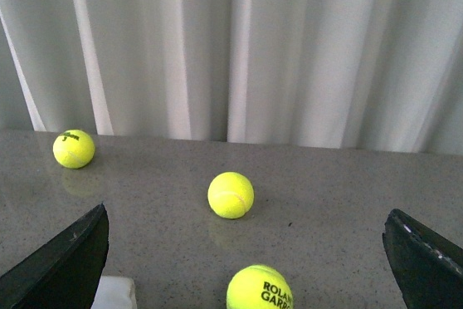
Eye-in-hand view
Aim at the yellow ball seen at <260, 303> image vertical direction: down
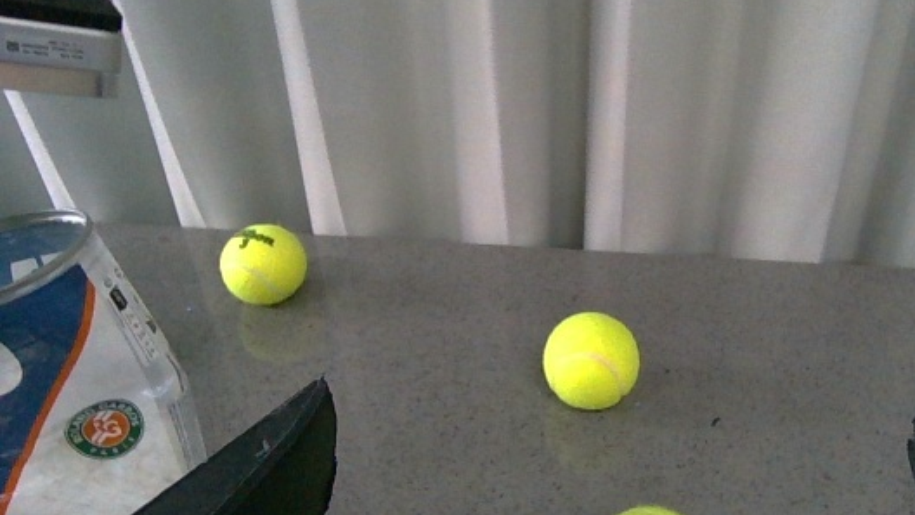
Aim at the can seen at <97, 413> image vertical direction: down
